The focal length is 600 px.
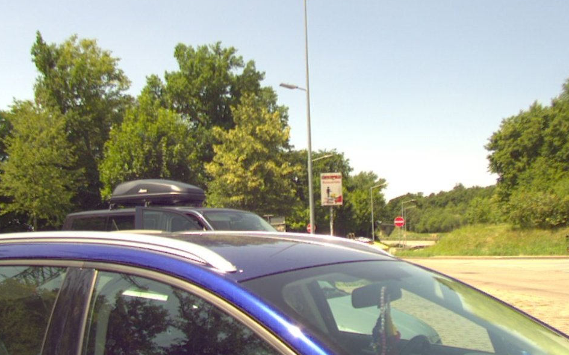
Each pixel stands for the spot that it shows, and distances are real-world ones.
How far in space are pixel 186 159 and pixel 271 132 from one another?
45.5 feet

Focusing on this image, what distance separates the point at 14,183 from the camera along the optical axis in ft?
102

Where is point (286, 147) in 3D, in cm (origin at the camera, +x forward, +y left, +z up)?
(2475, -3, 117)

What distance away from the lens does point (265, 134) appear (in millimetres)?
24437

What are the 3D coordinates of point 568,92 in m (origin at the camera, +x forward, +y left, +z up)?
(52.63, -22.84, 6.60)

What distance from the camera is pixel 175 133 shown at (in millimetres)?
36652

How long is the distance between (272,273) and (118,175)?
33156 mm

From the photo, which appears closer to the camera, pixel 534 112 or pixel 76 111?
pixel 76 111

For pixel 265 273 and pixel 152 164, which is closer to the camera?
pixel 265 273

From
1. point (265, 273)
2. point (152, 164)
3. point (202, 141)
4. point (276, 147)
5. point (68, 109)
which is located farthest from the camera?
point (202, 141)

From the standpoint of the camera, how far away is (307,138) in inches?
1085

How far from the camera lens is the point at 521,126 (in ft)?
167

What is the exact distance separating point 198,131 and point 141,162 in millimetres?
35465

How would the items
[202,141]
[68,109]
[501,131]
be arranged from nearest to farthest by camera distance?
[68,109] → [501,131] → [202,141]

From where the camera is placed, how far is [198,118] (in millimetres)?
79649

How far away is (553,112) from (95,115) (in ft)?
120

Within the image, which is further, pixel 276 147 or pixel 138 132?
pixel 138 132

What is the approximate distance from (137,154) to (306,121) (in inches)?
447

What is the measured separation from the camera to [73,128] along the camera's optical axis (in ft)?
148

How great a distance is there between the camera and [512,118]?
52821 millimetres

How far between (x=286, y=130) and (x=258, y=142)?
5.34 ft

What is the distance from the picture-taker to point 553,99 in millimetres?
52846

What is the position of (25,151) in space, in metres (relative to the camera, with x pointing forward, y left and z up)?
(29.01, 12.97, 1.26)
